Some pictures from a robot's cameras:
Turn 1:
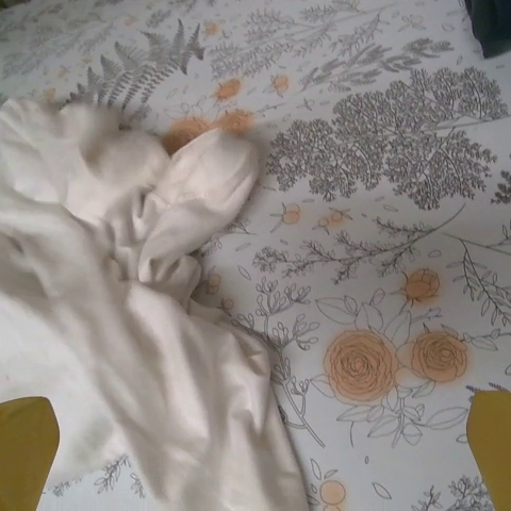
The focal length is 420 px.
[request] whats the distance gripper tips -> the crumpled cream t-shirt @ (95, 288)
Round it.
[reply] The fingertips are 8 inches from the crumpled cream t-shirt @ (95, 288).
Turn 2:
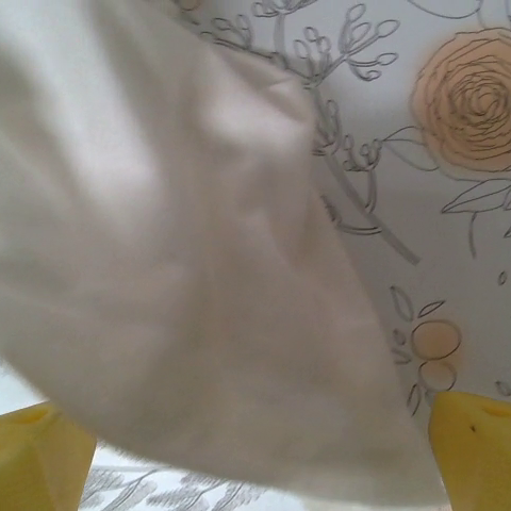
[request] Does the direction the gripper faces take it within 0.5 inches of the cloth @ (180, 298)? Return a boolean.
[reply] false
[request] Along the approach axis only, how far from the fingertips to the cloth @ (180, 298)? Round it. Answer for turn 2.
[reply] 1 inch more.
